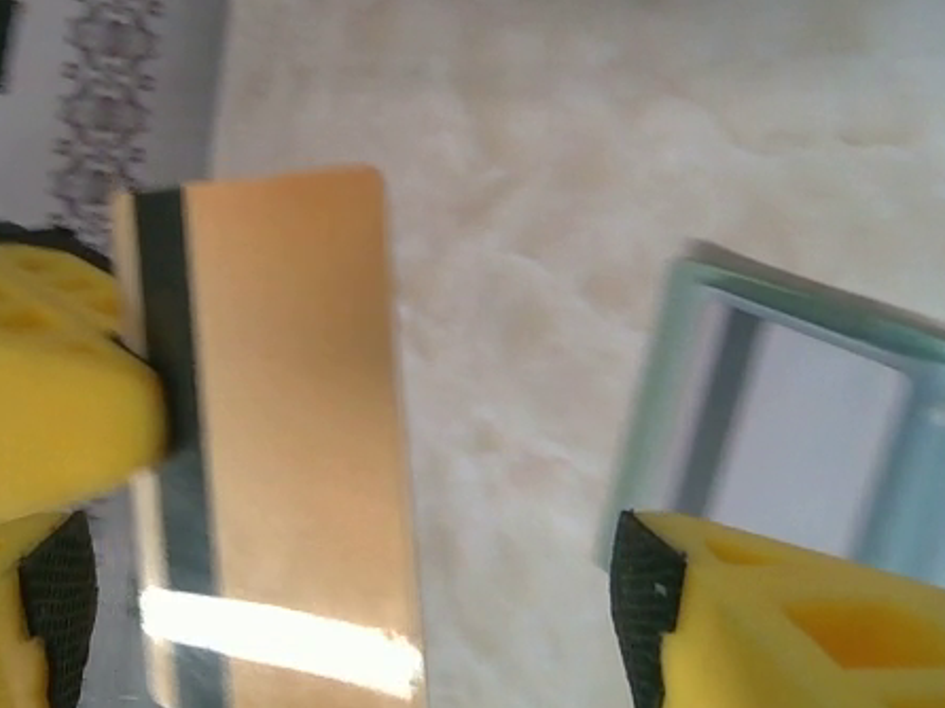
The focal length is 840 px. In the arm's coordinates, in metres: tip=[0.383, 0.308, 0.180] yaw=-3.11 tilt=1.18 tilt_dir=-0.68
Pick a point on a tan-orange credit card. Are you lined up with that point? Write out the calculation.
Tan-orange credit card: at (284, 418)
Where the gripper would land, going straight down: right of the image
Offset right in the image ≈ -0.027 m
Offset up in the image ≈ 0.014 m
Image right, in the arm's axes = (cos(yaw), sin(yaw)) = (cos(-3.11), sin(-3.11)) = (-1.000, -0.032)
Image up, in the arm's axes = (-sin(yaw), cos(yaw)) = (0.032, -1.000)
Move = offset right × image right + offset up × image up = -0.027 × (-1.000, -0.032) + 0.014 × (0.032, -1.000) = (0.027, -0.013) m
New position = tip + move = (0.383, 0.308) + (0.027, -0.013) = (0.410, 0.295) m
Distance to move = √(0.027² + (-0.013)²) = 0.030 m
Lined up (within 0.02 m)? 0.030 ≥ 0.02, so no
